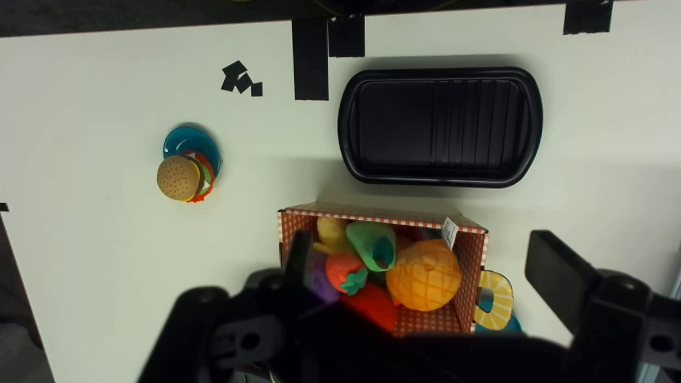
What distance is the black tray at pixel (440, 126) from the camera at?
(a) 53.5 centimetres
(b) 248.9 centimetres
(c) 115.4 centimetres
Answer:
a
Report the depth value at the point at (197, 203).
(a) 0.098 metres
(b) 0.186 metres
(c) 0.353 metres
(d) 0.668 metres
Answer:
d
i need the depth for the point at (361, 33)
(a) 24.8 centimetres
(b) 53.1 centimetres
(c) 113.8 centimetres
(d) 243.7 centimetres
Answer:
b
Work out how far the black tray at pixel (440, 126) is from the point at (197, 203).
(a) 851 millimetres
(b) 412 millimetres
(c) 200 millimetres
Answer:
b
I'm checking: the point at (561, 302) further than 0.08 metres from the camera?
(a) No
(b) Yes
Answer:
b
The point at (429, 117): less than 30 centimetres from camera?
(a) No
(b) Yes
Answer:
a
